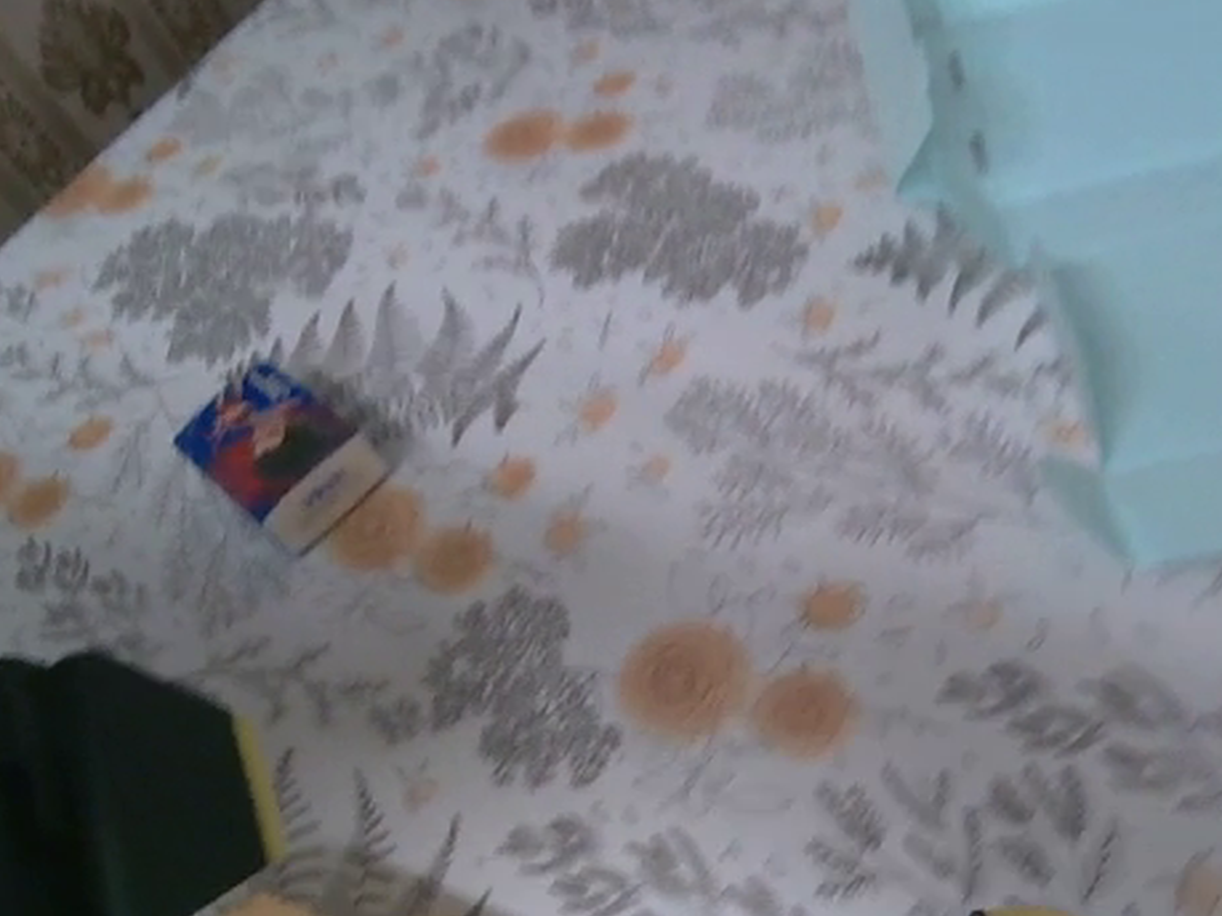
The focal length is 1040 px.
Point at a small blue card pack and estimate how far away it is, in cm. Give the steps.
Position in the image: (270, 443)
Edge pixels: (236, 501), (328, 409)
Size in the image = sqrt((328 - 236)^2 + (501 - 409)^2) = 130 px
Real size: about 4.9 cm
Distance from the camera = focal length * real size / size in the image = 1040 * 4.9 / 130 = 39.2 cm
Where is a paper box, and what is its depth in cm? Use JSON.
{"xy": [1092, 86], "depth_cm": 43.6}
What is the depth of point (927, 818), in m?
0.297
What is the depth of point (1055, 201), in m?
0.419
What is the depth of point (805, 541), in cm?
35.8
